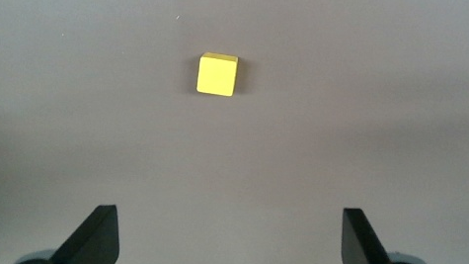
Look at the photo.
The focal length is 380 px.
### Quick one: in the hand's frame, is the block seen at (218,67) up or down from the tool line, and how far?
Up 32 mm.

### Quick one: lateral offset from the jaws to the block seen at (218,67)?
Left 41 mm.

